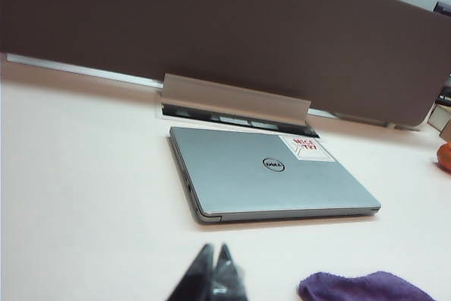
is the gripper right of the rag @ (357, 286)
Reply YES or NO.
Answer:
NO.
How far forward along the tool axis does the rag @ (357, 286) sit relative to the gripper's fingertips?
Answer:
Along the gripper's pointing direction, the rag @ (357, 286) lies ahead of the fingertips by 19.5 cm.
